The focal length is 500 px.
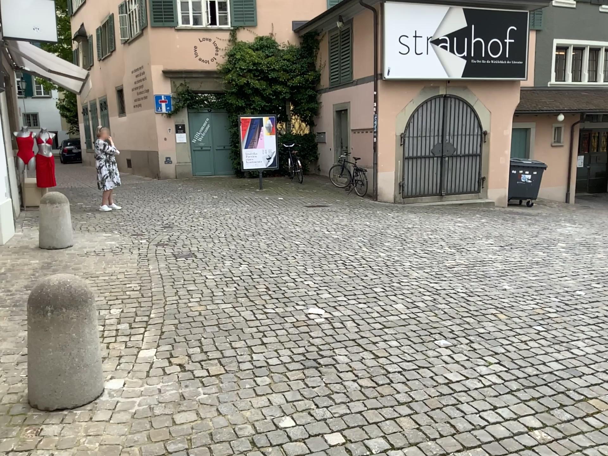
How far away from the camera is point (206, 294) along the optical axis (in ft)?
15.3

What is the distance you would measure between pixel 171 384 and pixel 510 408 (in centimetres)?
195

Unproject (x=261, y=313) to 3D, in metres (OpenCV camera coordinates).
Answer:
(-0.31, 0.71, 4.22)

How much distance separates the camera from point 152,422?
258cm

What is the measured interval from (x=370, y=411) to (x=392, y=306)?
184 cm

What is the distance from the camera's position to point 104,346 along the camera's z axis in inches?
136

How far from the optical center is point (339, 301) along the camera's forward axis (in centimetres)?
459

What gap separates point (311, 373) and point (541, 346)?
178 cm

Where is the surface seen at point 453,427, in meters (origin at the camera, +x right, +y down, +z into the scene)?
(0.81, 1.04, 2.63)

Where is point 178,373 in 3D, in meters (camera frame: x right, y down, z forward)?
(-0.75, 0.90, 3.13)

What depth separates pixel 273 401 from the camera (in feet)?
9.24

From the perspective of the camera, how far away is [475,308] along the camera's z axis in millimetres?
4512

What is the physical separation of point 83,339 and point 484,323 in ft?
10.0

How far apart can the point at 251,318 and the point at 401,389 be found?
4.91 ft

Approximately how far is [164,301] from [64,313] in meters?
1.80

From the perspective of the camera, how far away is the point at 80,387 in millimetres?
2709

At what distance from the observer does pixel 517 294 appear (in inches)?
195

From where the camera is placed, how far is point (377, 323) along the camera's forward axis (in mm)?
4082
